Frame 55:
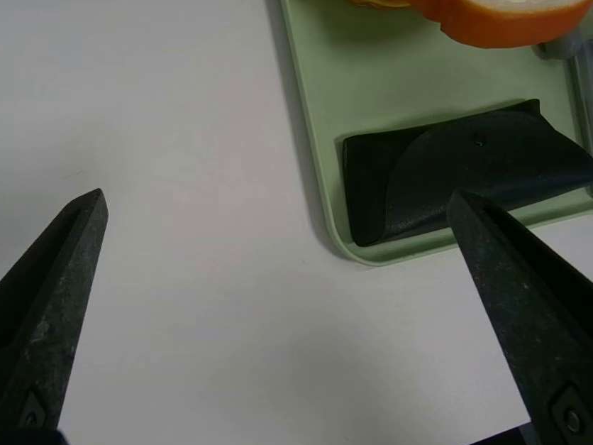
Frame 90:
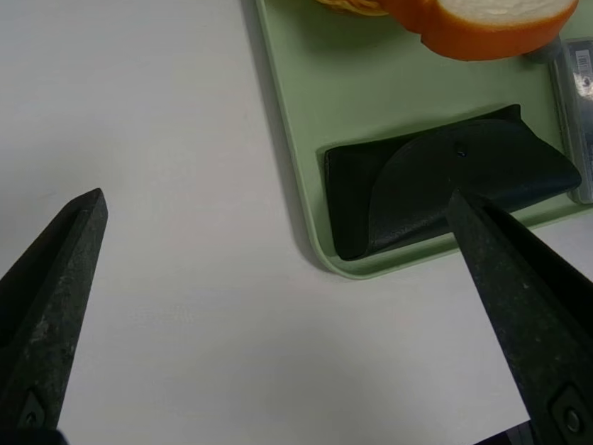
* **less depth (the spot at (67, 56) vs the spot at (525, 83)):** the spot at (67, 56)
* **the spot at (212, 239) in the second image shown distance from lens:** 28.0cm
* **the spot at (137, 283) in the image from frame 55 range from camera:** 26.7cm
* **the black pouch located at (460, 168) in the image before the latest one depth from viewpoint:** 30.0cm
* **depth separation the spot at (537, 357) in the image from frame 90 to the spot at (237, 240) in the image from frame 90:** 19.5cm
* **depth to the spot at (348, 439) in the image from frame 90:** 31.1cm
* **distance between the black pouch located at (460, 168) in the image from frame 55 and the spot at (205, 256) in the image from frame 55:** 16.9cm
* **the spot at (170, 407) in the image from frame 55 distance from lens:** 27.1cm
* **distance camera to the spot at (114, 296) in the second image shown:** 25.8cm
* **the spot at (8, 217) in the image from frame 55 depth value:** 24.4cm
